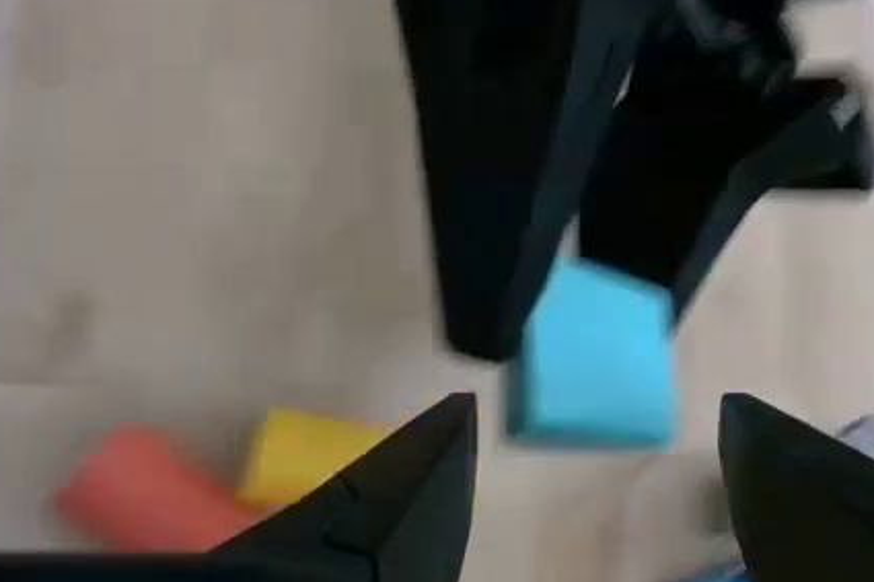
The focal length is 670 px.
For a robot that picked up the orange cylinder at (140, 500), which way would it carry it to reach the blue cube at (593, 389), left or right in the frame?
right
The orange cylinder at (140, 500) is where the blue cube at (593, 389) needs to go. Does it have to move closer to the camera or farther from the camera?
farther
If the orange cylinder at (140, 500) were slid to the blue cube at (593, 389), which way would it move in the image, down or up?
up
